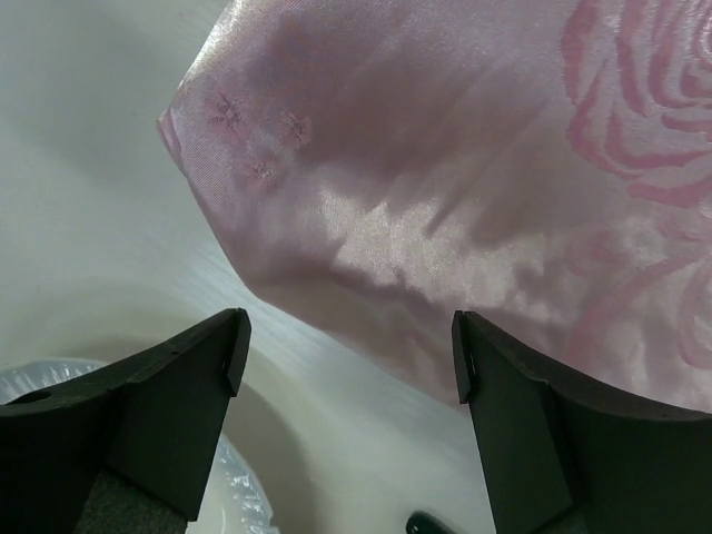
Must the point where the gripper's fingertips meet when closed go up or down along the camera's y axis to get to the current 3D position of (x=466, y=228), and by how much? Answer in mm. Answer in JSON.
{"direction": "up", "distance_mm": 35}

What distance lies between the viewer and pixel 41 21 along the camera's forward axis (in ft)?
0.713

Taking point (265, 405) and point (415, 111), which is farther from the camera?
point (265, 405)

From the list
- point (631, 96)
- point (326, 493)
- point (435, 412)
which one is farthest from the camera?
point (326, 493)

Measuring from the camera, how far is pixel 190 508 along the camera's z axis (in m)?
0.107

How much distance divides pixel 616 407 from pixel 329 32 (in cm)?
17.9

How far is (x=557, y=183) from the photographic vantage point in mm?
185

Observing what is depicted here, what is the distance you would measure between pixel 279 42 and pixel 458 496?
0.244m

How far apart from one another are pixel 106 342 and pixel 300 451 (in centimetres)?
13.1

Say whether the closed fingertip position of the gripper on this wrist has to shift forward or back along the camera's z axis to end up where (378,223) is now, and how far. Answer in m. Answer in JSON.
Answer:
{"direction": "forward", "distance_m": 0.050}

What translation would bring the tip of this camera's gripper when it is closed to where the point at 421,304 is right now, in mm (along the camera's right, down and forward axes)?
(31, -1, 51)

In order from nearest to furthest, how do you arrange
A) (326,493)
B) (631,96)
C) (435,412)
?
1. (631,96)
2. (435,412)
3. (326,493)

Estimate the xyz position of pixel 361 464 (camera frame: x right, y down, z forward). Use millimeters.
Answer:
(-3, 111, 241)

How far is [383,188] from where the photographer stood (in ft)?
0.647

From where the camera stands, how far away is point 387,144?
0.632 feet

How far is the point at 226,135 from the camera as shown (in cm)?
20.5

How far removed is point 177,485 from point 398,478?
0.167 meters

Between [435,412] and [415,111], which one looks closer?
[415,111]

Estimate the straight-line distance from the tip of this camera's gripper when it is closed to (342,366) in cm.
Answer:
8.7

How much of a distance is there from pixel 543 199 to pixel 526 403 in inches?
4.85

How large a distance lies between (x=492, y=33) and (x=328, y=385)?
184 millimetres

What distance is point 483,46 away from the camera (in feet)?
0.584

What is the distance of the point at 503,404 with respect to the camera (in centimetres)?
10.1

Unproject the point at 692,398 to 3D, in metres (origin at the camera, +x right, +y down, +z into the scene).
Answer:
(0.150, 0.062, 0.199)

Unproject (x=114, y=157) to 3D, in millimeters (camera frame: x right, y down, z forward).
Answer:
(-131, -55, 225)

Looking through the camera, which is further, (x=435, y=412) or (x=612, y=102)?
(x=435, y=412)

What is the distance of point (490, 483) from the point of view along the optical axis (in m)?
0.113
